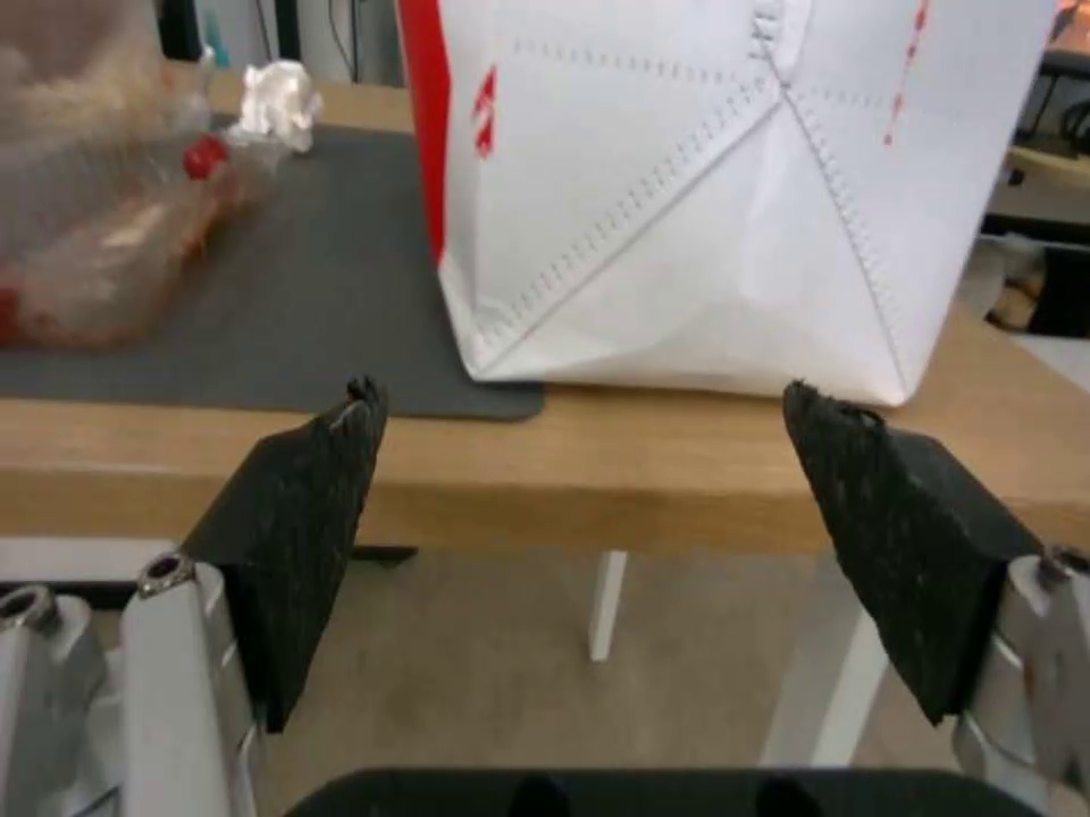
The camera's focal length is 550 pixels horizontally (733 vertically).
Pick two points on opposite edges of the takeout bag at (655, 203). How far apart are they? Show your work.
Real size ≈ 22.8 cm
Opposite edges: (426, 203), (987, 203)
Apparent size = 987 − 426 = 561 px
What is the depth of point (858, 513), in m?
0.109
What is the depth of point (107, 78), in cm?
38.7
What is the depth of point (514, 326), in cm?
21.6
